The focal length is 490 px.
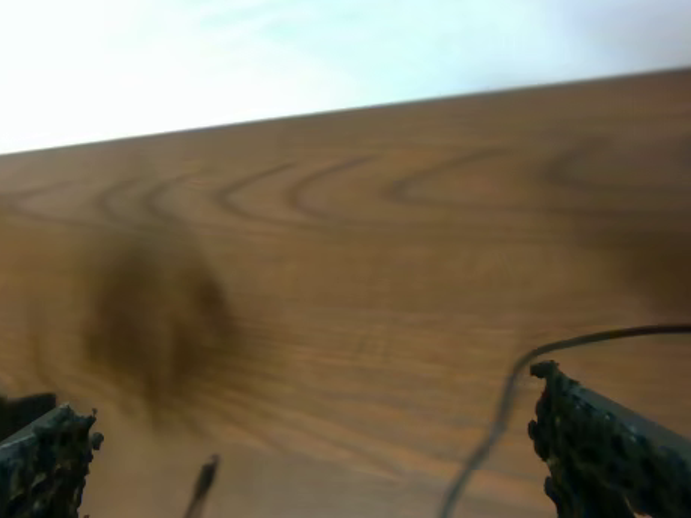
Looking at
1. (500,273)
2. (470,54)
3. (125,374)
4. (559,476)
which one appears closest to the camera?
(559,476)

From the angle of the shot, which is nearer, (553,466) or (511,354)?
(553,466)

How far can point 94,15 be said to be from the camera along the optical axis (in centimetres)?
45.3

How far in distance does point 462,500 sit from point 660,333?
17.1 centimetres

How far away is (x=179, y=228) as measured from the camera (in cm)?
53.9

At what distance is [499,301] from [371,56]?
0.246m

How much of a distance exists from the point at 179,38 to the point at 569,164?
374mm

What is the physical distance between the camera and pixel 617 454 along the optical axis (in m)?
0.076

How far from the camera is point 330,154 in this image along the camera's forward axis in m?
0.508

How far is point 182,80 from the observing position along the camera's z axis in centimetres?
52.1

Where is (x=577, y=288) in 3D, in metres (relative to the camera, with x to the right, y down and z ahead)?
(0.167, 0.021, 0.374)

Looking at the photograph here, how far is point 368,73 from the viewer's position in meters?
0.470

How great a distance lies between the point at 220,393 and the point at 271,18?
339mm

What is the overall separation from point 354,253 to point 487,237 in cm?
11.3

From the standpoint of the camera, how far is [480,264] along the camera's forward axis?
0.406 metres

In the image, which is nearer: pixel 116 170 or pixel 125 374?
pixel 125 374

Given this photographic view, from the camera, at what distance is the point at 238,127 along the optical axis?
0.574 meters

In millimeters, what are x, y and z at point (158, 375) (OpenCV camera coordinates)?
(-184, 115, 464)

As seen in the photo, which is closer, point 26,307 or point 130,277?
point 130,277

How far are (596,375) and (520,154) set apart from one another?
19.2 centimetres

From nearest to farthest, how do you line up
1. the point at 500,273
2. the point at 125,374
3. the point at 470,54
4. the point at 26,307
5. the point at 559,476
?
the point at 559,476 → the point at 500,273 → the point at 470,54 → the point at 125,374 → the point at 26,307

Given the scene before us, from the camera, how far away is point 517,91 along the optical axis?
46.4 cm

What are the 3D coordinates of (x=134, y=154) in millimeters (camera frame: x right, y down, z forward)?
(-282, -140, 625)
